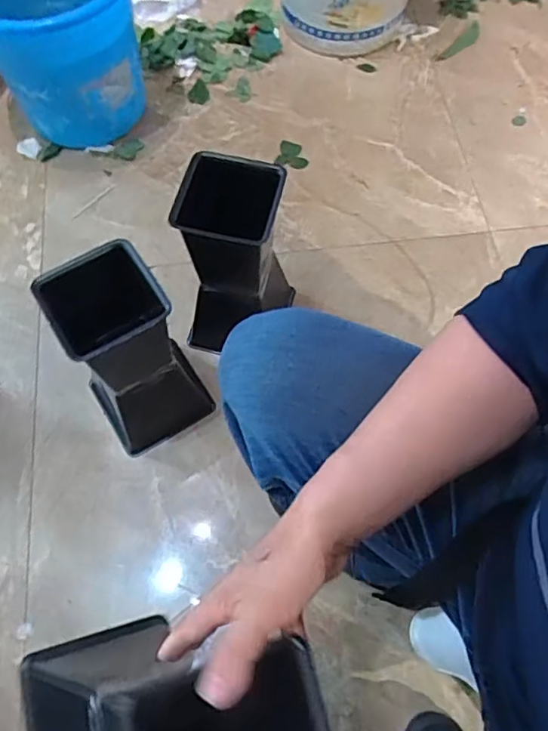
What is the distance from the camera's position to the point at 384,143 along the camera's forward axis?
3.554 feet

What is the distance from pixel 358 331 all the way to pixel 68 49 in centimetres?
75.6

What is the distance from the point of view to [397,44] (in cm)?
118.3

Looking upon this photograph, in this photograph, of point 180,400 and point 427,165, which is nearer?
point 180,400

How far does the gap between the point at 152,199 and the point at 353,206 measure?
1.195 feet

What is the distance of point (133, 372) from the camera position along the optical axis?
80.8cm

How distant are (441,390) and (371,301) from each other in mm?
597

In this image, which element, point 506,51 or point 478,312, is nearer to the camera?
point 478,312

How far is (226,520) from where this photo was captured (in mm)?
816

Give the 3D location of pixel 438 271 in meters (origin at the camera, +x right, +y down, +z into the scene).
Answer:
(0.279, -0.160, 0.965)

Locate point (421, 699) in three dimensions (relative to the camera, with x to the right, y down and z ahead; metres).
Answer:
(0.186, 0.421, 0.716)

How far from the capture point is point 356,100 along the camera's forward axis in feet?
3.754

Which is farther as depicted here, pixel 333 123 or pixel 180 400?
pixel 333 123

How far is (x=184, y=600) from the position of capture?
29.74 inches

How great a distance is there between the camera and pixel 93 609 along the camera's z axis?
2.491ft

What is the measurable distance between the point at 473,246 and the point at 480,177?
152mm

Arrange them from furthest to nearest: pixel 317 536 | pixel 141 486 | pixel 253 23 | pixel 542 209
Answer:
pixel 253 23, pixel 542 209, pixel 141 486, pixel 317 536

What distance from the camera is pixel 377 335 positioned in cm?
45.7

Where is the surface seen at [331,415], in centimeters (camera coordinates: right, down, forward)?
(4.3, 3.7, 42.3)

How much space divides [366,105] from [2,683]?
3.744 feet

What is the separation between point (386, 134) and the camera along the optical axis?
1.090 m

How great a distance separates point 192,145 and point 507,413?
88.2cm

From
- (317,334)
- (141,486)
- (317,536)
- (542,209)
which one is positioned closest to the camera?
(317,536)
